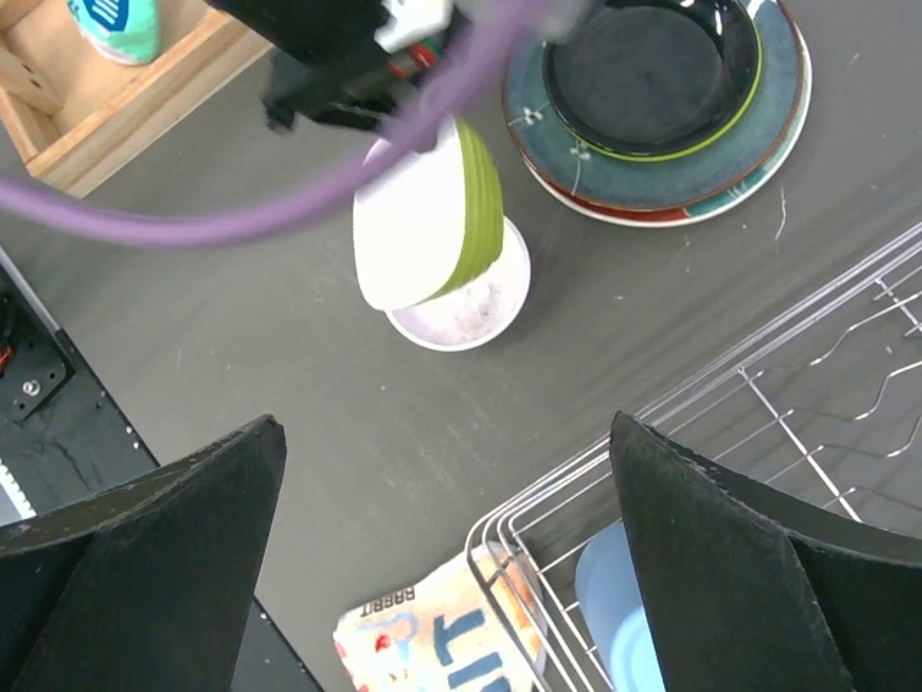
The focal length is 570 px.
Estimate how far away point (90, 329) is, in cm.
52.0
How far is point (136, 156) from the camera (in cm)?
53.7
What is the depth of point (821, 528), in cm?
7.9
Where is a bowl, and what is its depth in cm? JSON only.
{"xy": [654, 78], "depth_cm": 41.6}
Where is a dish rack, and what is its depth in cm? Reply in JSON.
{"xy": [808, 407], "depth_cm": 39.1}
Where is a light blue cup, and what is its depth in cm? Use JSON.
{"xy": [607, 580], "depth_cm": 31.4}
